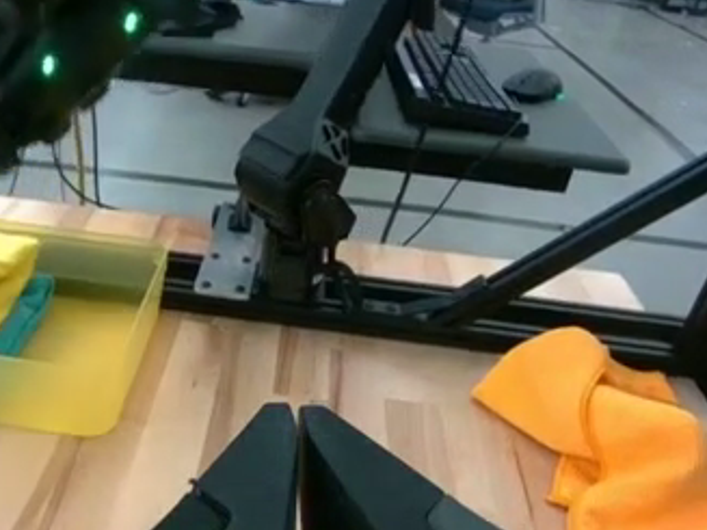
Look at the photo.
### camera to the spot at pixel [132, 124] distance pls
130.1 in

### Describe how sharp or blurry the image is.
The image is somewhat soft and low-resolution, but the main objects are easy to make out.

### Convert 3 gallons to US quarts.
12 quarts

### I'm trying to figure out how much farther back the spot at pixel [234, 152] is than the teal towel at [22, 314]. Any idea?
104.5 in

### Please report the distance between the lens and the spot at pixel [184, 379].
21.1 in

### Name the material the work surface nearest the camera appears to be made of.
Wood

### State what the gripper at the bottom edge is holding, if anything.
Nothing; it's empty

